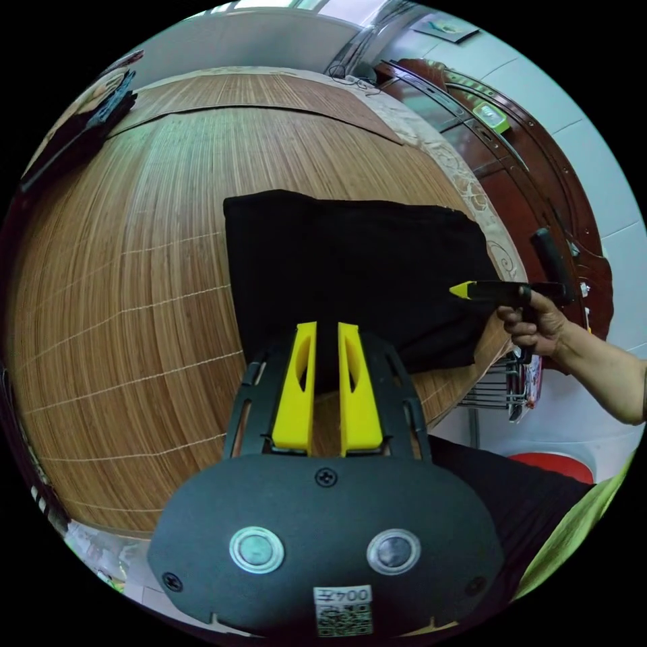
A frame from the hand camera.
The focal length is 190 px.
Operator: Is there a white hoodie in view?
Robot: no
